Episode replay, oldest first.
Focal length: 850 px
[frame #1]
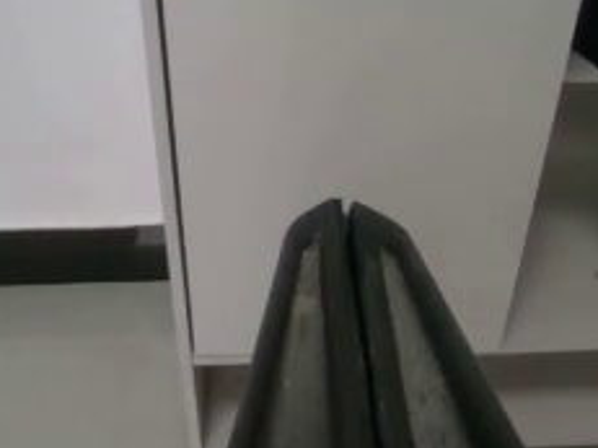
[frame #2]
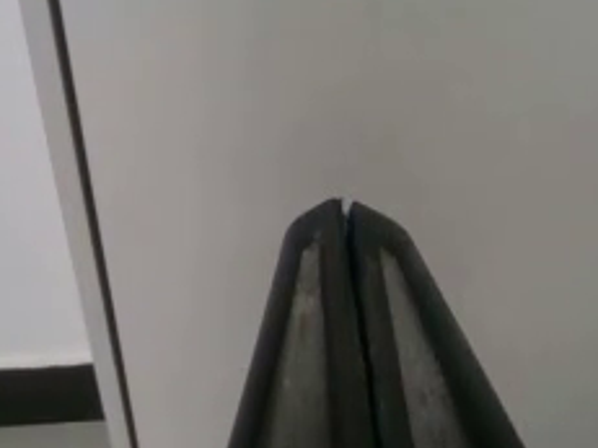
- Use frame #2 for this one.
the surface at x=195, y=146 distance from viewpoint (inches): 11.1
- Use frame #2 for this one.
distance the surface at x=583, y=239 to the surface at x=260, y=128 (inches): 5.3
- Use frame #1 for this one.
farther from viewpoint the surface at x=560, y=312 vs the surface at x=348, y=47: surface at x=560, y=312
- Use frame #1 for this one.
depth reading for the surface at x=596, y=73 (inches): 23.4
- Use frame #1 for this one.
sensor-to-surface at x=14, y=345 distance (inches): 32.9
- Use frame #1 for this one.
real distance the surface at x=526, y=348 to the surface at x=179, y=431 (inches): 12.3
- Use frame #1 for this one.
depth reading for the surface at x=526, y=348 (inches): 26.2
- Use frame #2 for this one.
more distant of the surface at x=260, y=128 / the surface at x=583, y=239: surface at x=583, y=239
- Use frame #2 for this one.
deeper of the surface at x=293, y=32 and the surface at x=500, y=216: surface at x=500, y=216
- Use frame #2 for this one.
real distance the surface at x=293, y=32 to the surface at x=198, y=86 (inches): 1.4
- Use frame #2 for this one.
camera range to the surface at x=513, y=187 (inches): 12.1
